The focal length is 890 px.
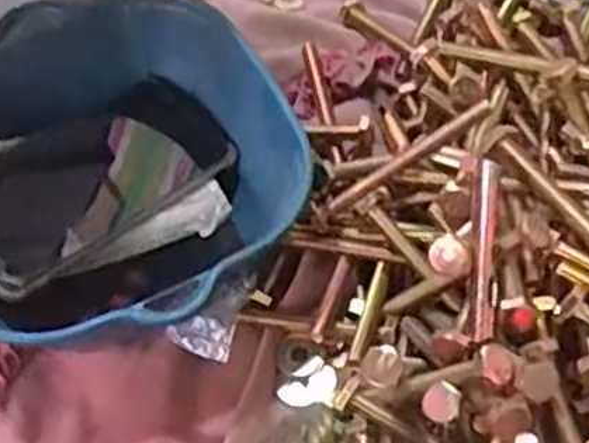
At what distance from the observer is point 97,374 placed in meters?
0.447

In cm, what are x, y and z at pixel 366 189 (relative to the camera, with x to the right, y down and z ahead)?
(3.6, -1.5, 46.0)

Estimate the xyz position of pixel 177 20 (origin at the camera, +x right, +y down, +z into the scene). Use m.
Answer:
(-0.063, -0.105, 0.487)

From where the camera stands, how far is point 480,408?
369mm

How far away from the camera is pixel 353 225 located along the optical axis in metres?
0.467

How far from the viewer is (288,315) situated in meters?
0.467

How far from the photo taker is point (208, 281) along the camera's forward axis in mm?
397

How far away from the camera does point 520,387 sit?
358 millimetres

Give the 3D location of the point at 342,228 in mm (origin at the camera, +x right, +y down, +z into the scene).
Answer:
(24, 5, 466)

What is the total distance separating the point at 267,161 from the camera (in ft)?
1.540

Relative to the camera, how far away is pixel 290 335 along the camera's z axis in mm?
462

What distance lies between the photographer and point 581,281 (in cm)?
38.8
